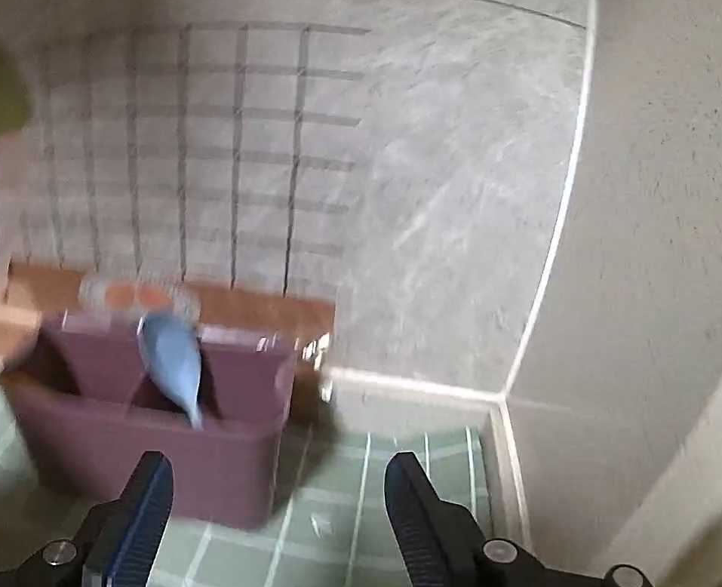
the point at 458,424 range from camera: 14.5 inches.
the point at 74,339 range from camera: 11.2 inches.
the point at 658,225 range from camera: 7.3 inches.
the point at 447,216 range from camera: 12.3 inches.
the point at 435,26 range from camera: 10.1 inches.
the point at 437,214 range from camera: 12.3 inches.
